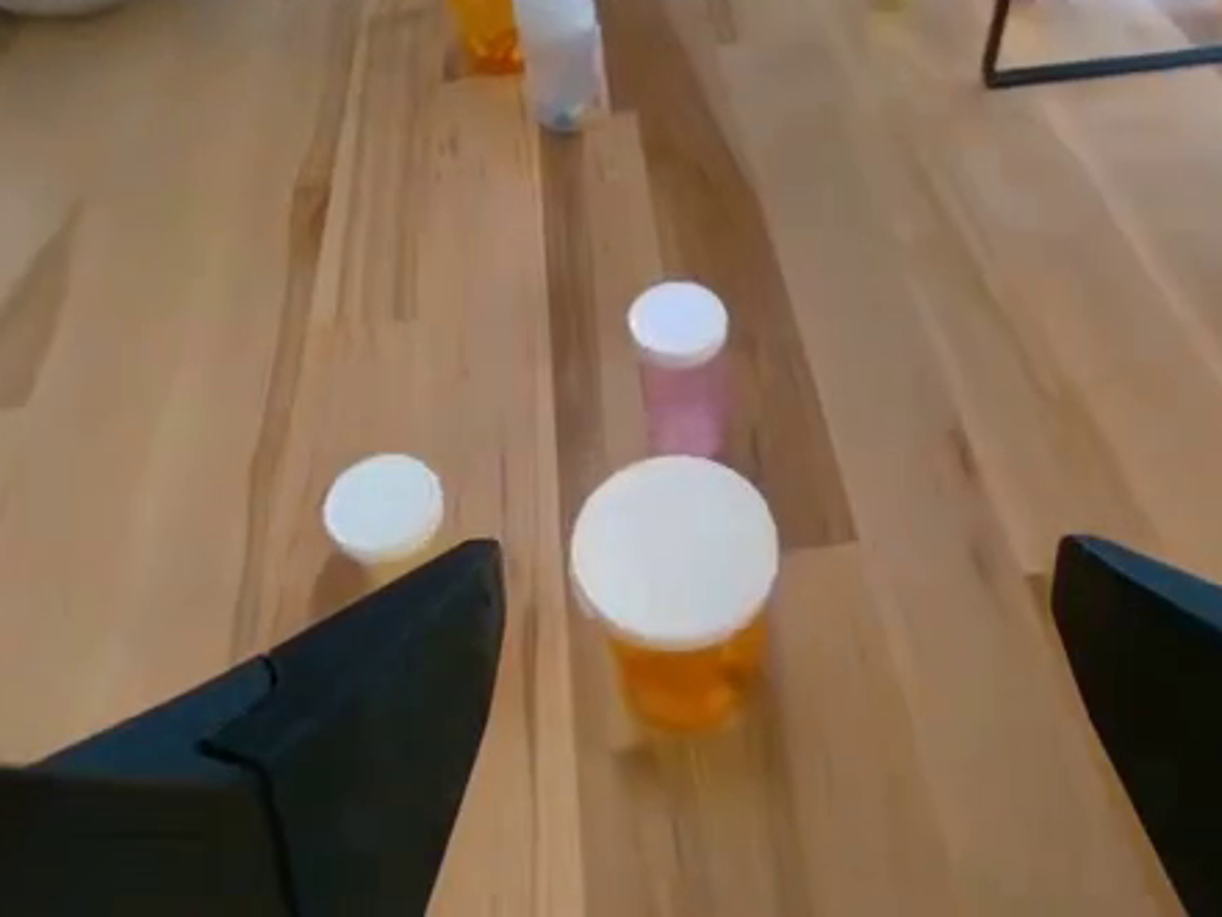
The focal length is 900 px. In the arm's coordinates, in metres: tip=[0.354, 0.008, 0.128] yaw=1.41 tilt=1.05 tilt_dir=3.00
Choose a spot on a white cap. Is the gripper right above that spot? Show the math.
White cap: pixel (674, 527)
Going straight down, the gripper lands at: (767, 863)
Error right in the image ≈ -0.020 m
Error up in the image ≈ 0.052 m
Image right, in the arm's axes = (cos(yaw), sin(yaw)) = (cos(1.41), sin(1.41)) = (0.160, 0.987)
Image up, in the arm's axes = (-sin(yaw), cos(yaw)) = (-0.987, 0.160)
Move = error right × image right + error up × image up = -0.020 × (0.160, 0.987) + 0.052 × (-0.987, 0.160) = (-0.055, -0.011) m
Target = tip + move = (0.354, 0.008) + (-0.055, -0.011) = (0.299, -0.003) m
Distance to move = √((-0.055)² + (-0.011)²) = 0.056 m
Lined up (within 0.02 m)? 0.056 ≥ 0.02, so no
